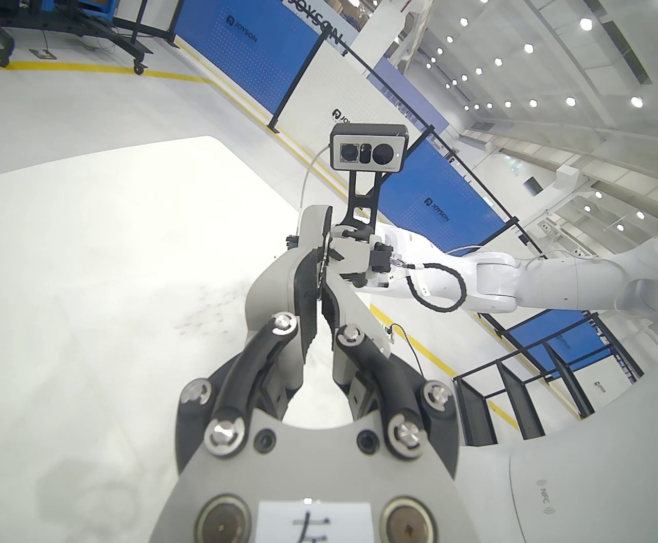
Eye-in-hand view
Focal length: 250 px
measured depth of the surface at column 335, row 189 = 3.03 m
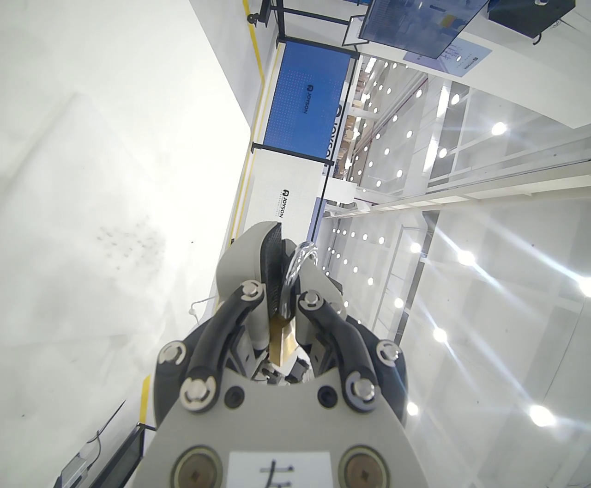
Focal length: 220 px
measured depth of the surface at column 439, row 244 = 4.58 m
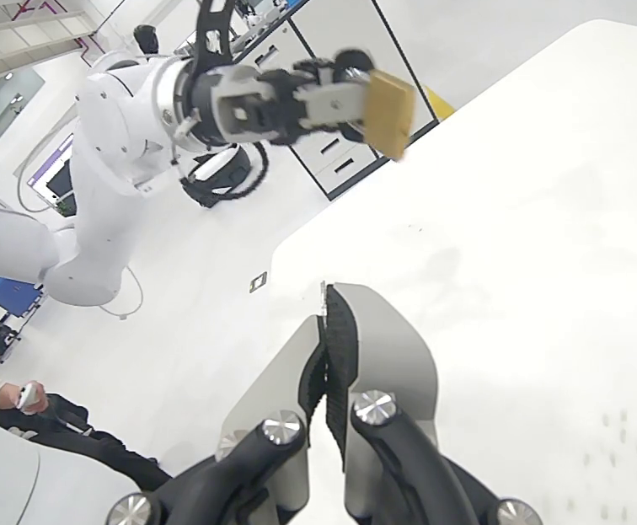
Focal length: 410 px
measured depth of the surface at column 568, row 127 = 0.46 m
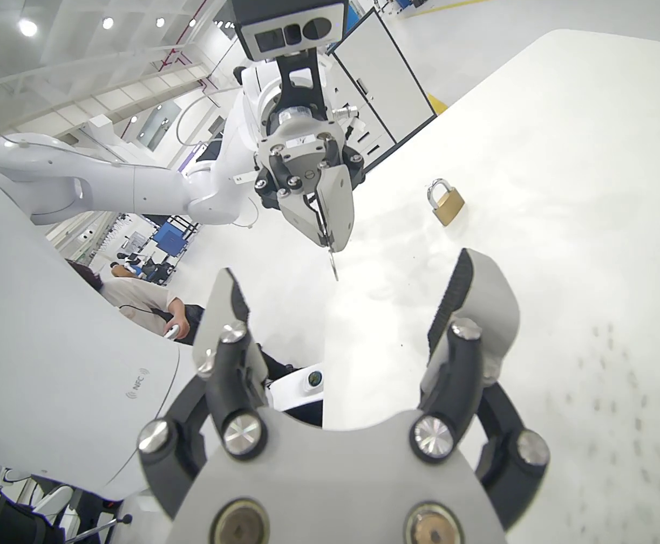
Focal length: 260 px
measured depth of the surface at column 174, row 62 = 5.08 m
